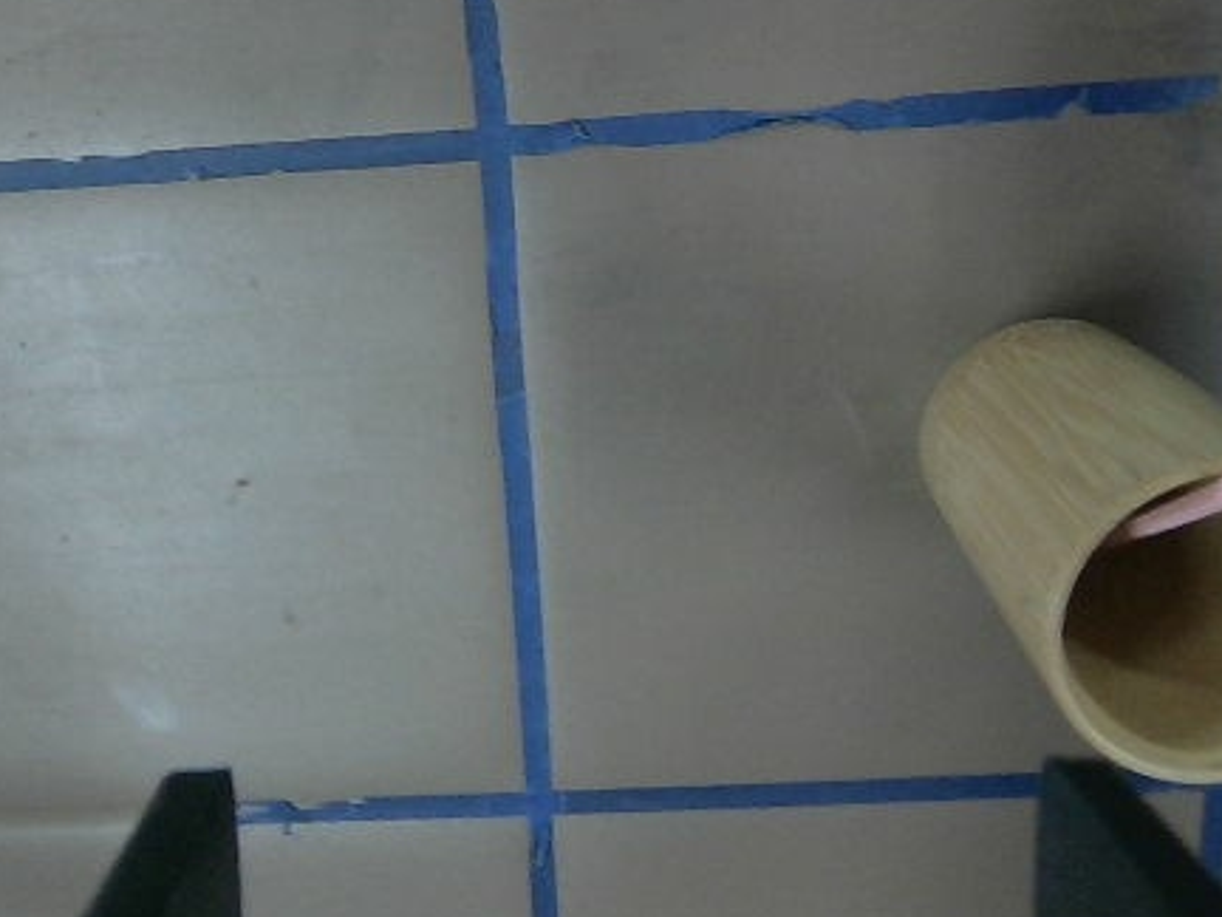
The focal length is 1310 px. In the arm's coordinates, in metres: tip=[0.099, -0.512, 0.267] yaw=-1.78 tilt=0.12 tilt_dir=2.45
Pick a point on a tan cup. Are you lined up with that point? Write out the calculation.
Tan cup: at (1209, 646)
Where the gripper would land: (619, 334)
Error right in the picture ≈ 0.157 m
Error up in the picture ≈ -0.069 m
Picture right, in the arm's axes = (cos(yaw), sin(yaw)) = (cos(-1.78), sin(-1.78)) = (-0.208, -0.978)
Picture up, in the arm's axes = (-sin(yaw), cos(yaw)) = (0.978, -0.208)
Move = error right * picture right + error up * picture up = 0.157 * (-0.208, -0.978) + (-0.069) * (0.978, -0.208) = (-0.100, -0.139) m
Goal = tip + move = (0.099, -0.512) + (-0.100, -0.139) = (-0.001, -0.651) m
Length of the move = sqrt((-0.100)^2 + (-0.139)^2) = 0.171 m
Lined up (within 0.02 m)? 0.171 >= 0.02, so no
